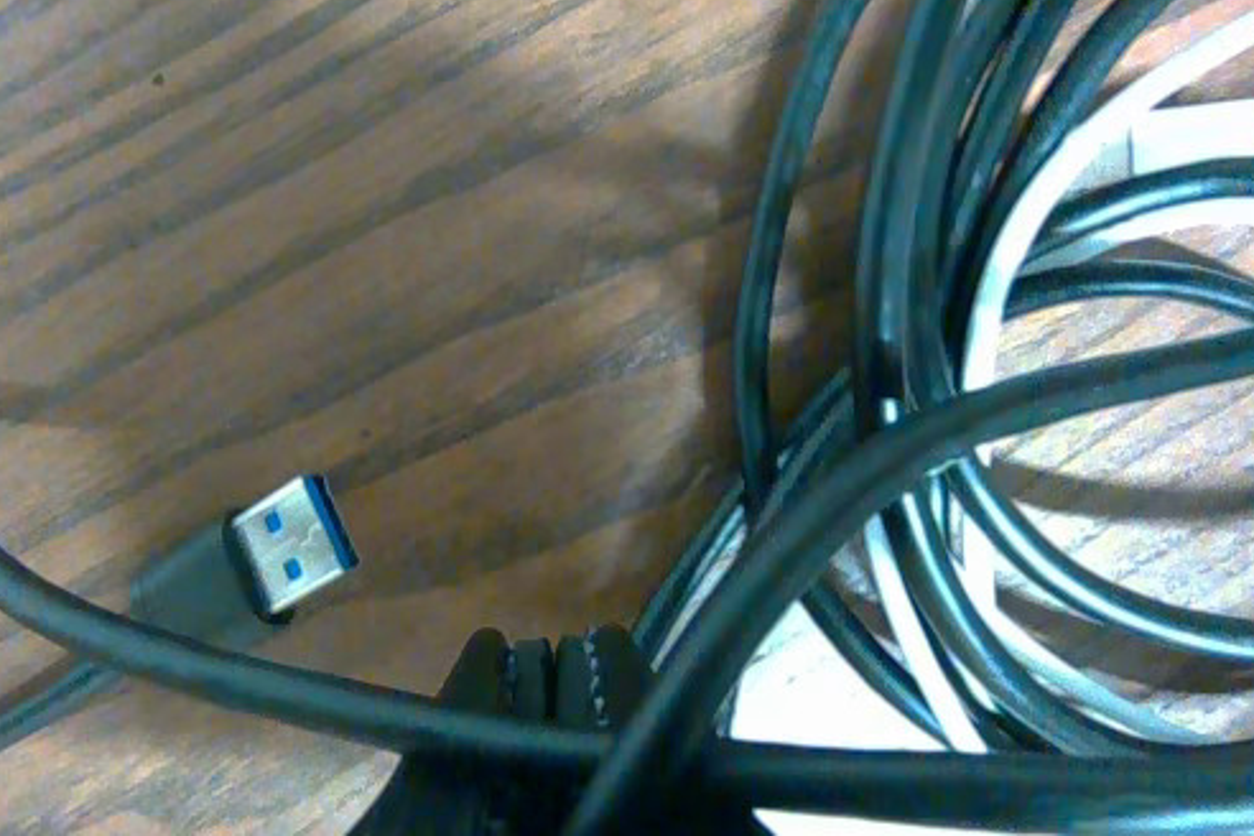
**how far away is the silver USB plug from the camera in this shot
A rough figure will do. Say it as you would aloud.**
Eleven centimetres.

